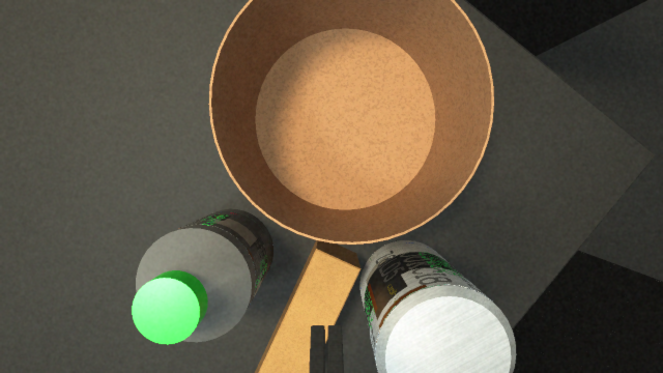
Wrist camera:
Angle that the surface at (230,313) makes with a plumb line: 35 deg
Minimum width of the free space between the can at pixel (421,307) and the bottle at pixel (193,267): 0.065 m
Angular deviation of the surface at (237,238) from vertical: 0 deg
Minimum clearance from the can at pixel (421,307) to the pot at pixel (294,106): 0.023 m
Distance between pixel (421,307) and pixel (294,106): 0.173 m
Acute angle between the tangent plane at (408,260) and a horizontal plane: 90 deg
